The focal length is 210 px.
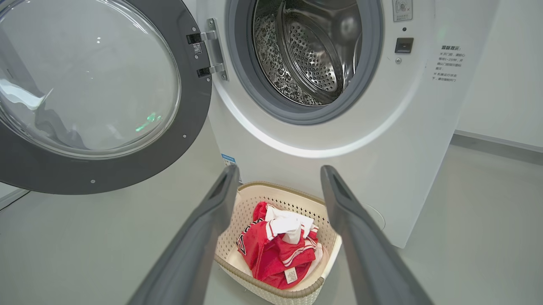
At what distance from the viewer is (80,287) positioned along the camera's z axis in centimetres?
50.0

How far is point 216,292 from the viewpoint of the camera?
0.466m

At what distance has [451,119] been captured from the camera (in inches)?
11.20

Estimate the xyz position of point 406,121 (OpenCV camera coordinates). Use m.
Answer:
(0.212, -0.046, 0.320)

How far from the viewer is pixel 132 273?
0.522 meters

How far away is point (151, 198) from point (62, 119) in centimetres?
49.9

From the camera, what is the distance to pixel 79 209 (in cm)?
74.9

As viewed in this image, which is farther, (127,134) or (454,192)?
(454,192)

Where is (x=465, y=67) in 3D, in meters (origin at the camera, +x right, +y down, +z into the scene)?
(0.242, -0.103, 0.248)

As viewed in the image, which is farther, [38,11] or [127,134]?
[127,134]

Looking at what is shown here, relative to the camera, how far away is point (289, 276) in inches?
17.22

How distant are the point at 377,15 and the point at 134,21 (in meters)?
0.375

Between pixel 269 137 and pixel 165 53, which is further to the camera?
pixel 269 137

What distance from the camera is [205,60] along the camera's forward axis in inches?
18.21

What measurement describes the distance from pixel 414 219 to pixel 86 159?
0.624 meters

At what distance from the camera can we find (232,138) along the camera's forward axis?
0.611 metres

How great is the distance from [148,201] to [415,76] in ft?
2.749

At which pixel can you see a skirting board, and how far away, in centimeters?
(500, 148), 76.4 centimeters
